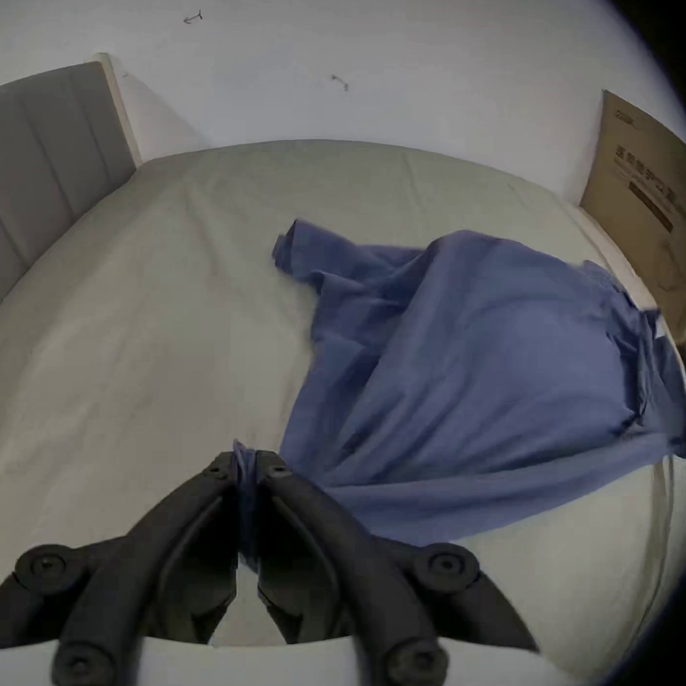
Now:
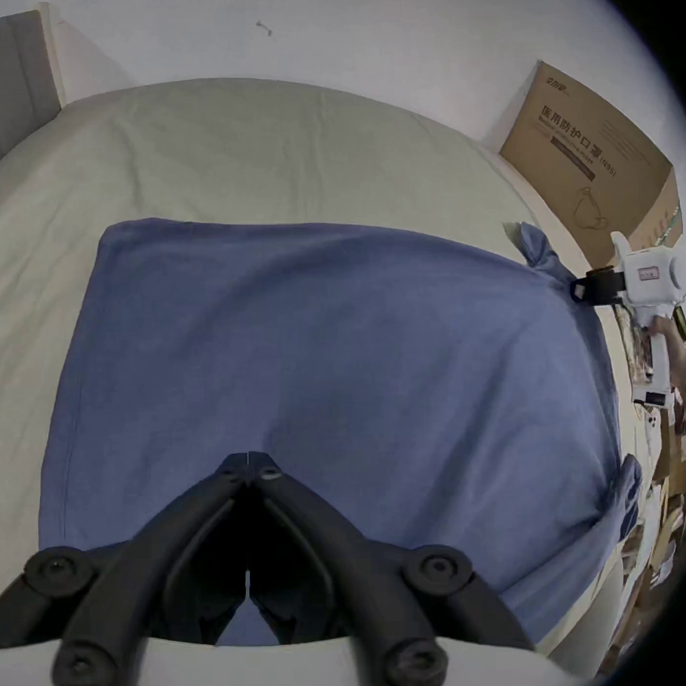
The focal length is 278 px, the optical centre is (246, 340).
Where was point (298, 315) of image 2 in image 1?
hidden
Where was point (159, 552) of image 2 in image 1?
on the gripper
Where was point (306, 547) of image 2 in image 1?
on the gripper
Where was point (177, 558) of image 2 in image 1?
on the gripper
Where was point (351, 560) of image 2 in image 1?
on the gripper
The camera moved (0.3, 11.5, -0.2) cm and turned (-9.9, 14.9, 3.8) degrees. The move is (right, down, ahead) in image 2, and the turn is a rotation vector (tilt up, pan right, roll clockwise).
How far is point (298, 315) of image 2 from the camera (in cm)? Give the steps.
Match in image 1: hidden, so can't triangulate
Depth ~ 17.4 cm
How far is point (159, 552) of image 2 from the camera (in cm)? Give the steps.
Match in image 1: it moves with the camera, so can't triangulate
Depth ~ 5.1 cm
